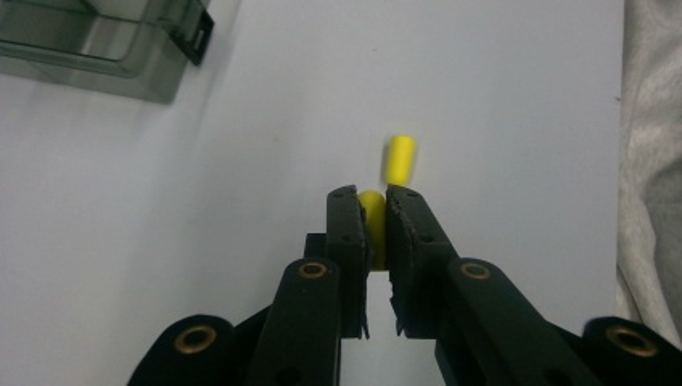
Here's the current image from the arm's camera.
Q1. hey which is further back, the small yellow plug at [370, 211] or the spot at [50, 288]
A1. The spot at [50, 288], it's more distant.

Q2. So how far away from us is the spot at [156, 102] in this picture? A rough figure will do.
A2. It's roughly 19 cm from the lens.

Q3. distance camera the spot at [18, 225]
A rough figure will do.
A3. I'd estimate 18 cm.

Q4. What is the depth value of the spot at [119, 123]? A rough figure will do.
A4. Maybe 19 cm.

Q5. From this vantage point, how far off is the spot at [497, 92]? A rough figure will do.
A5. Around 18 cm.

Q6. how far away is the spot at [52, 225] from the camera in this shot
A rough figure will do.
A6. Maybe 18 cm.

